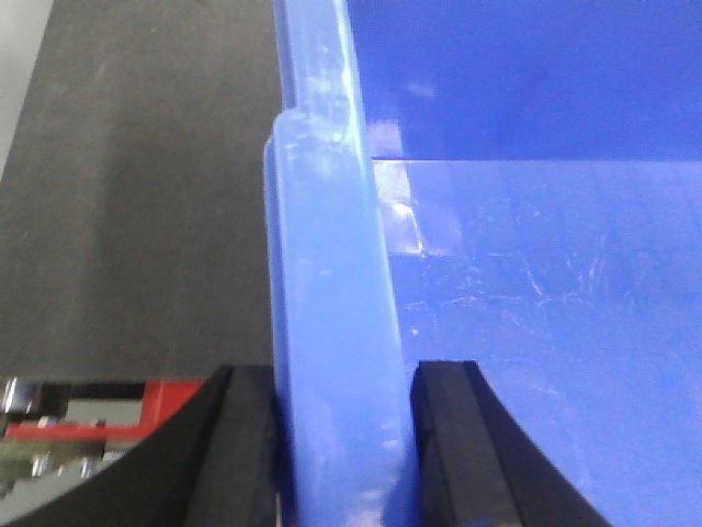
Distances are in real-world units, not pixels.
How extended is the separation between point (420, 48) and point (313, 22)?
0.12 m

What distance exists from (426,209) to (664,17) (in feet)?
0.47

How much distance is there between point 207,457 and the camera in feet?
0.26

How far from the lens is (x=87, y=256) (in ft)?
1.18

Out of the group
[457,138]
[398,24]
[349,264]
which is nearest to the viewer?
[349,264]

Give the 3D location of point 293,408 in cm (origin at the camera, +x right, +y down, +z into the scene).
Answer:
(-0.7, 2.7, 9.0)

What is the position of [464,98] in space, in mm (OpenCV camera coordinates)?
(63, -72, 270)

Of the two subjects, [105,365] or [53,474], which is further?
[105,365]

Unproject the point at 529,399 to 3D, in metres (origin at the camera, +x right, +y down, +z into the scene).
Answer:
(0.098, 0.080, 0.280)

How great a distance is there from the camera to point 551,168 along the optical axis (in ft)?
1.06

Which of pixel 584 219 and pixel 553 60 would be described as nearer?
pixel 553 60

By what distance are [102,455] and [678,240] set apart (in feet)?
1.14

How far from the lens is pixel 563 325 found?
0.30m

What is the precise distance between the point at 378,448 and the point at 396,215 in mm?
233

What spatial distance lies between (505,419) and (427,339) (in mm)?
200

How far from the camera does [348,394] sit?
0.09 m

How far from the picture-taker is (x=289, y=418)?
0.295 ft

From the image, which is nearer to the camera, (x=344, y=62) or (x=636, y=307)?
(x=344, y=62)

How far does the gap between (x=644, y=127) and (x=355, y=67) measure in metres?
0.24

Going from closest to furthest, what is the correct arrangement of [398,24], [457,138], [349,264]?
1. [349,264]
2. [398,24]
3. [457,138]

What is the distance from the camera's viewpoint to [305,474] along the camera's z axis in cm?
8.6

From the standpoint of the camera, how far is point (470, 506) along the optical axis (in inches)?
2.68

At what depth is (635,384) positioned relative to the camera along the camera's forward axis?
0.946 feet
